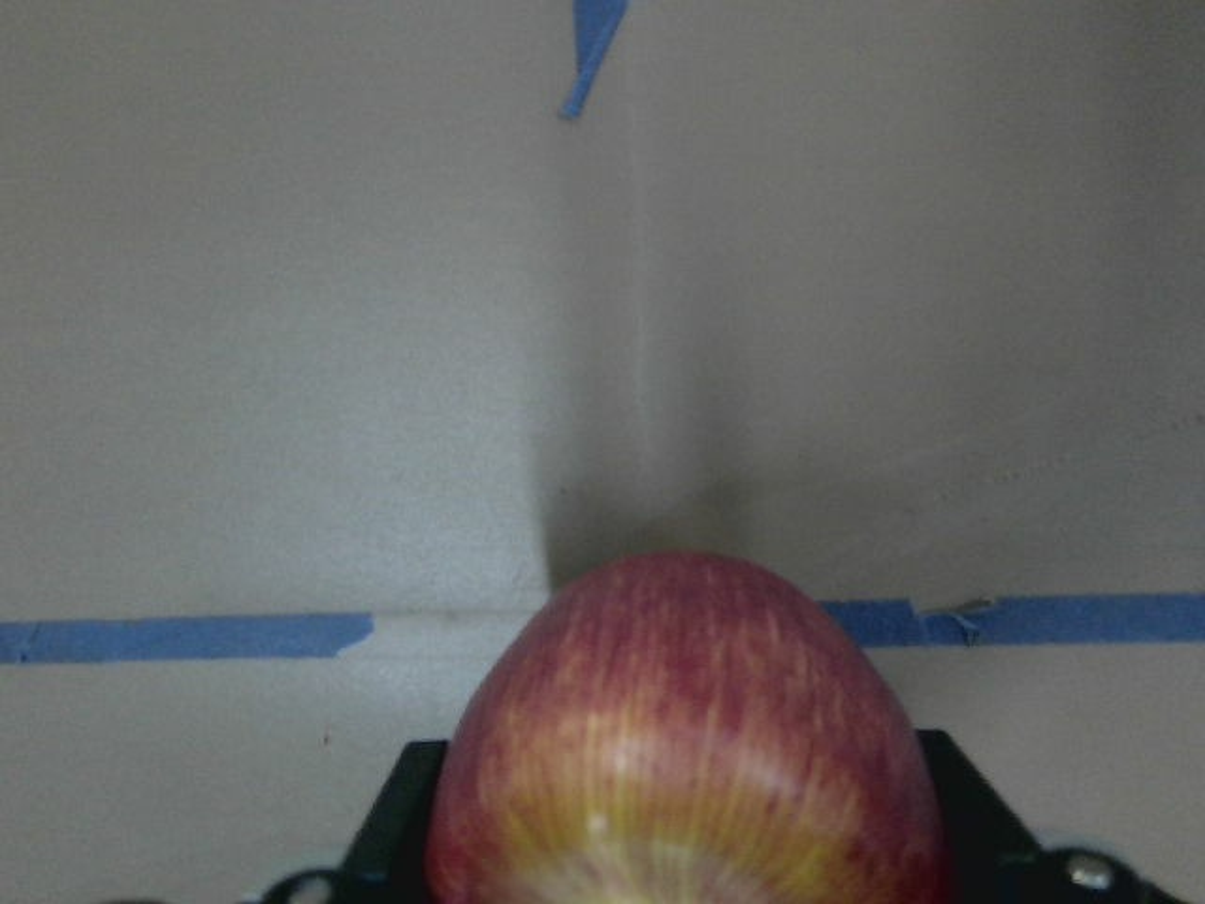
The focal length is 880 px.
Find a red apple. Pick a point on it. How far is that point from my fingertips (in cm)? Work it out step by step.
Where the fingertips would meet: pixel (670, 767), depth ≈ 16.0 cm
Red apple: pixel (680, 739), depth ≈ 12.3 cm
Ahead = object depth - fingertip depth = 12.3 - 16.0 = -3.7 cm
Right of the fingertips ≈ -0.1 cm
Down from the fingertips ≈ -1.7 cm
Distance = √(ahead² + right² + down²) = √((-3.7)² + (-0.1)² + (-1.7)²) = 4.1 cm
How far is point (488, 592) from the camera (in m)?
0.18
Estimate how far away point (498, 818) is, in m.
0.12
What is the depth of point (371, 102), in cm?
16.4
